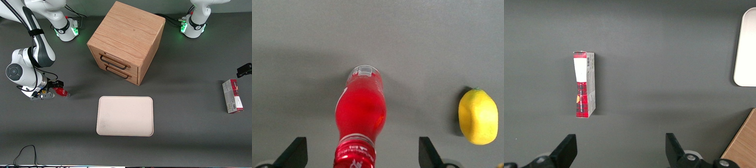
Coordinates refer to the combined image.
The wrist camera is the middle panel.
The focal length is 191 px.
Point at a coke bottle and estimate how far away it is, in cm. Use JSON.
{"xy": [359, 122], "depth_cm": 14.4}
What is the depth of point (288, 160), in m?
0.11
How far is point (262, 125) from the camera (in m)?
0.31
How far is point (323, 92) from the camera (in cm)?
29.8
